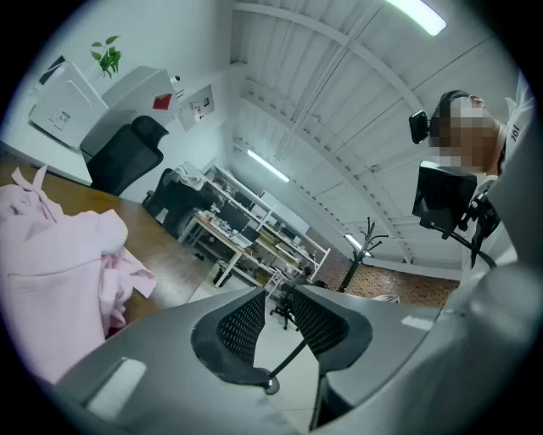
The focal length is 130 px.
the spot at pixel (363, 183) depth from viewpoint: 2.0 m
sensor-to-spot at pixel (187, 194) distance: 1.2 m
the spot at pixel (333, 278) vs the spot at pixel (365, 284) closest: The spot at pixel (365, 284)
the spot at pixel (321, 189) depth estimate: 3.0 m
